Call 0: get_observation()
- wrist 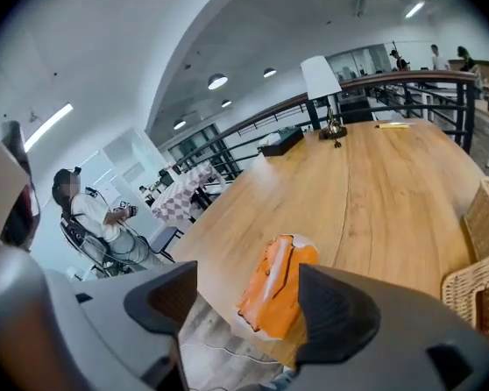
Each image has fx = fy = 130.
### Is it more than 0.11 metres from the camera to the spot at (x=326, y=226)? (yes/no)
yes

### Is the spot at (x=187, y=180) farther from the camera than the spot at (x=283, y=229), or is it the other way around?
The spot at (x=187, y=180) is the farther one.

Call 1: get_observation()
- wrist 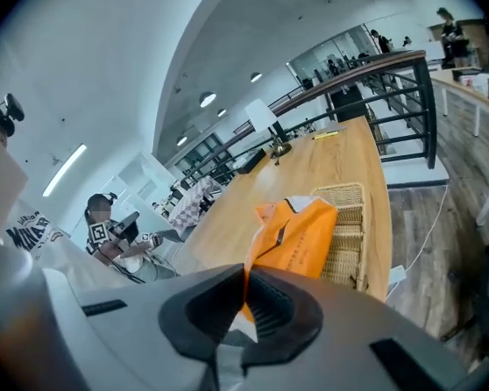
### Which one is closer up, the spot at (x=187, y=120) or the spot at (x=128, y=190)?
Pretty sure it's the spot at (x=128, y=190).

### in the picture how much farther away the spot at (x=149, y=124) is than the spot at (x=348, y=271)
Something like 2.02 metres.

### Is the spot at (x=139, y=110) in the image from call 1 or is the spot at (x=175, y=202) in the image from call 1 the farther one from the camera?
The spot at (x=175, y=202) in the image from call 1, I'd say.

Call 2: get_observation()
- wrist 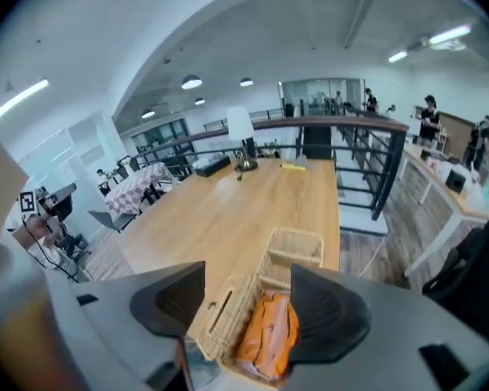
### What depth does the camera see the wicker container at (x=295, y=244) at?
I'd estimate 0.32 metres.

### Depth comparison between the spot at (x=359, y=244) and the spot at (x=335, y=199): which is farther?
Looks like the spot at (x=359, y=244).

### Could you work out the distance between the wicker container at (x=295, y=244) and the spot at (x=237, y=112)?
Somewhere around 0.72 metres.

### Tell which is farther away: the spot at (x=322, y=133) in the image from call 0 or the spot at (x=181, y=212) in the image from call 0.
The spot at (x=181, y=212) in the image from call 0 is the more distant one.

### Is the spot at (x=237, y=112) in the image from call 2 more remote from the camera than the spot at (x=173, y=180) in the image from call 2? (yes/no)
no

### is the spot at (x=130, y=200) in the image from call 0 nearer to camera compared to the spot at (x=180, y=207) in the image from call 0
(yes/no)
no

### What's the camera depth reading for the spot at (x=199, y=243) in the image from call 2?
The camera is 0.46 metres from the spot at (x=199, y=243) in the image from call 2.

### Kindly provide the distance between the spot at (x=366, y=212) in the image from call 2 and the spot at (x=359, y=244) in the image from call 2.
Estimated: 0.38 metres.

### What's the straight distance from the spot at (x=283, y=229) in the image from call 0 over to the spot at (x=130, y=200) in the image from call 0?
It comes to 3.66 metres.

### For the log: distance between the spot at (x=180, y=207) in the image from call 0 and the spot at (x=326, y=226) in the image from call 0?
It's about 1.43 metres.

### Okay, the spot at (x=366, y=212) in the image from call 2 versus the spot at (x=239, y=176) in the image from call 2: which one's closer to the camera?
The spot at (x=239, y=176) in the image from call 2, by the look of it.

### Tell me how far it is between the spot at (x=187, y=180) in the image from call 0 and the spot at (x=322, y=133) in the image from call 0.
Straight line: 1.42 metres.

